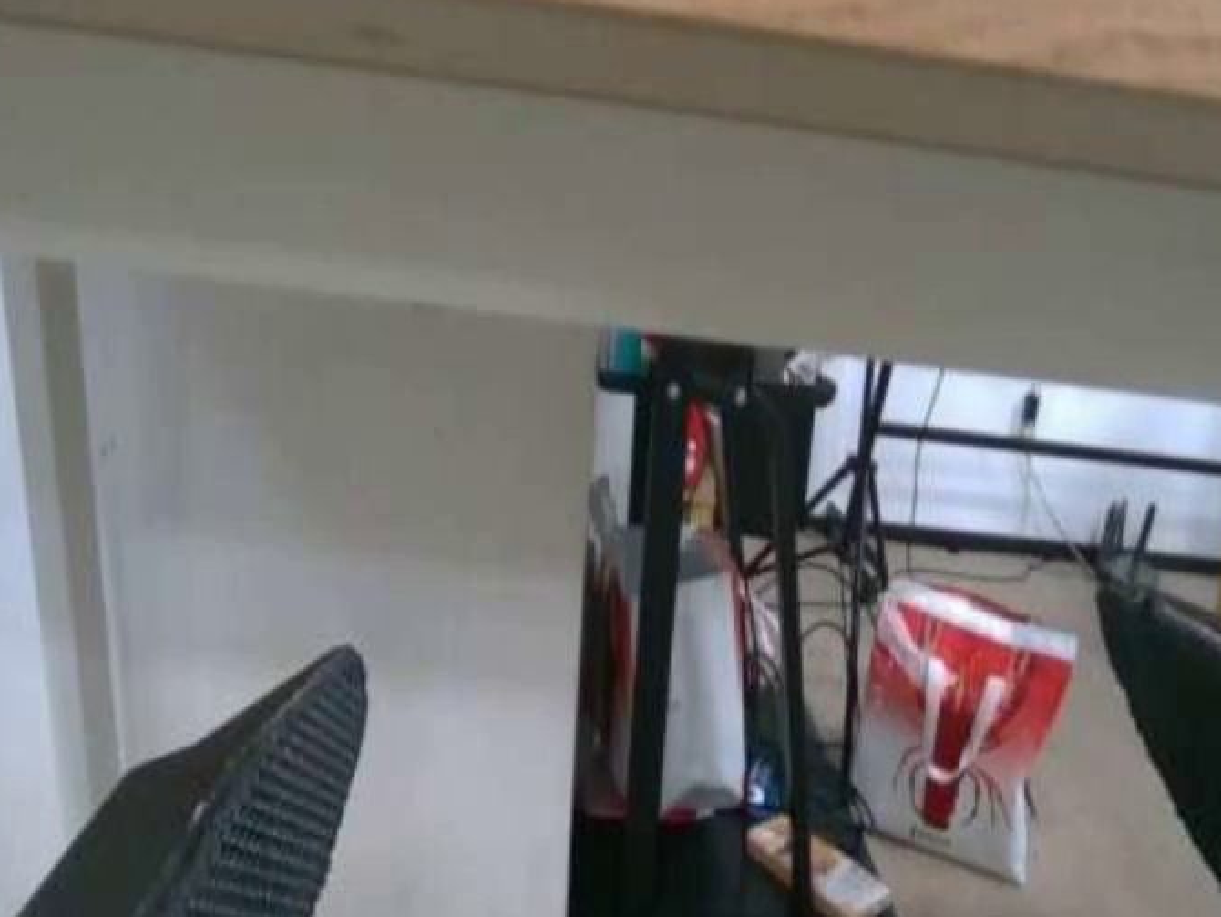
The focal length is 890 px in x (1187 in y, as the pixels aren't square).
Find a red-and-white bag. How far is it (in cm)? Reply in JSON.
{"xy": [964, 679], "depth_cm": 134.3}
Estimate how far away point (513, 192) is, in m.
0.242
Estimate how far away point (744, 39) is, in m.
0.156
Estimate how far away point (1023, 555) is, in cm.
300.2
